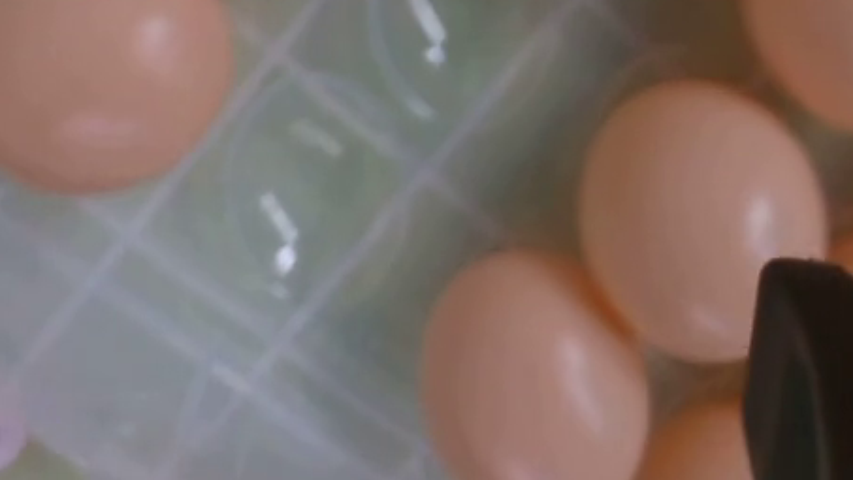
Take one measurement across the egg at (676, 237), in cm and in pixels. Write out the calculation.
Physical size: about 4.6 cm
Opposite edges: (618, 312), (773, 115)
Size in pixels = sqrt((773 - 618)^2 + (312 - 115)^2) = 251 px
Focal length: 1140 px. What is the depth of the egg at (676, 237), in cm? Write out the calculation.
Depth = focal length * physical size / size in pixels = 1140 * 4.6 / 251 = 20.9 cm
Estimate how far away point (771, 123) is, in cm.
20.9
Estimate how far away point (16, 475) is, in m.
0.26
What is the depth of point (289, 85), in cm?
23.4
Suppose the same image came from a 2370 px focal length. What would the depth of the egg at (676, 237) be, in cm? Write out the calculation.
Depth = focal length * physical size / size in pixels = 2370 * 4.6 / 251 = 43.4 cm
